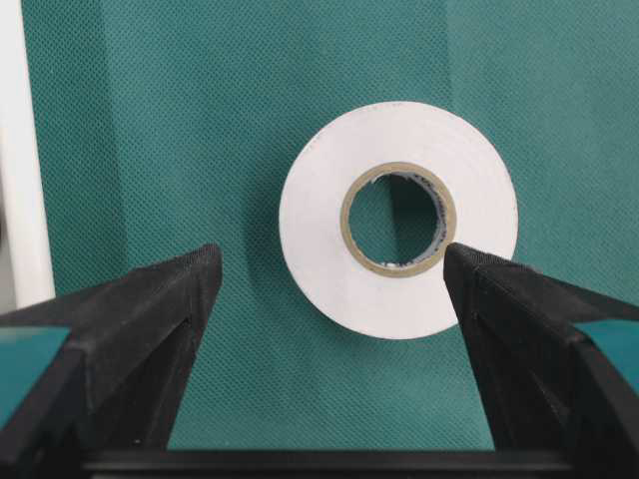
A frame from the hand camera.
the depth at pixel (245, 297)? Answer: 21.8 cm
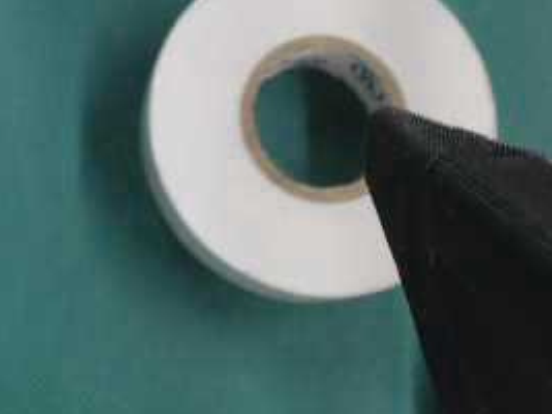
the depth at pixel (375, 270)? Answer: 28.1 cm
